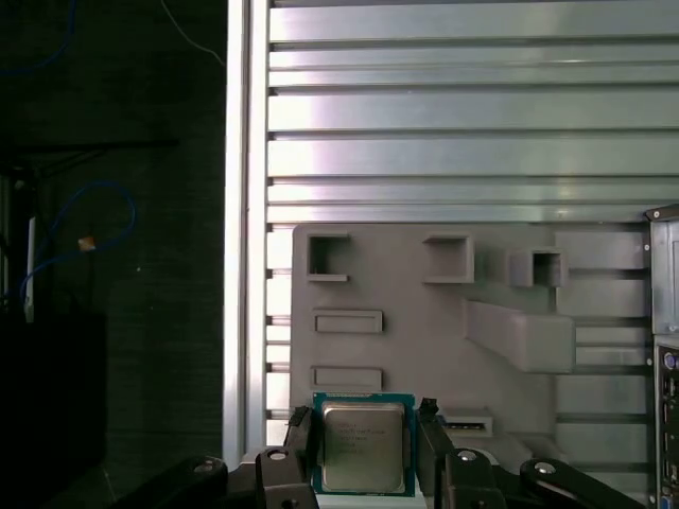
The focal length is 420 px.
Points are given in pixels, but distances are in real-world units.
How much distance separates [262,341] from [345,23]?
28.8cm

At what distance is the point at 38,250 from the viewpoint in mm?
1273

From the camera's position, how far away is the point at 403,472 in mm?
150

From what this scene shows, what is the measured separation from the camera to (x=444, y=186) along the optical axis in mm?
359

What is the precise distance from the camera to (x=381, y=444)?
0.489 feet

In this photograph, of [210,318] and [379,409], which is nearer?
[379,409]

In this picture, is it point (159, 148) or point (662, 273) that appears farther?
point (159, 148)

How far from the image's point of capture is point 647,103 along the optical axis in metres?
0.352

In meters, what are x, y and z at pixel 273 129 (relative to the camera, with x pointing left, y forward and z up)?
(0.057, 0.368, 0.114)

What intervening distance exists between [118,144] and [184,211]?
10.16 inches

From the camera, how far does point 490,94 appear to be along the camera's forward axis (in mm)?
359

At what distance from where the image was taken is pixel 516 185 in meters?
0.356

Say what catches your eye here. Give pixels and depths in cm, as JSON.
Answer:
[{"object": "cpu", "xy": [363, 446], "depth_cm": 14.9}, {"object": "grey moulded holder block", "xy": [424, 339], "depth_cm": 34.8}]

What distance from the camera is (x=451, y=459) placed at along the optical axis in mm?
111

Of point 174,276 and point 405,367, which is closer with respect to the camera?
point 405,367

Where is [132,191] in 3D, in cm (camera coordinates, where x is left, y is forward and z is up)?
(62.2, 126.2, 20.8)

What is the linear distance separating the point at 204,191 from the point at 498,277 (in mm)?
1066

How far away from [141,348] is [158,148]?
59.9 cm
